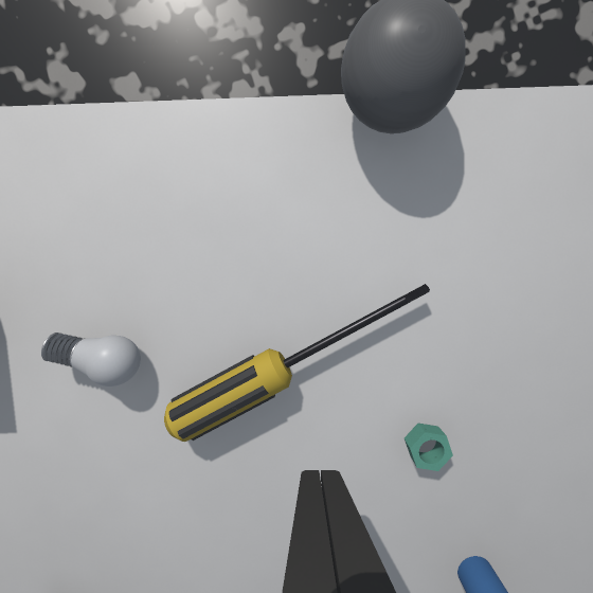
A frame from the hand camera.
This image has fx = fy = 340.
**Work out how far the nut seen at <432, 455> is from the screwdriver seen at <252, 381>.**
roughly 3.4 in

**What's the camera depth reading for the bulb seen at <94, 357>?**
Roughly 5.0 in from the viewpoint.

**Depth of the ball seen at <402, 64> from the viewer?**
The depth is 3.9 in.

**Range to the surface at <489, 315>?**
The depth is 5.7 in.

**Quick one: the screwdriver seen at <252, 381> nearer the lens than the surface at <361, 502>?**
Yes

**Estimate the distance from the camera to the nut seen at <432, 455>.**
I'd say 5.8 in.

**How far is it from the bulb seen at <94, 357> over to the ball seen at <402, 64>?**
Around 5.6 in.

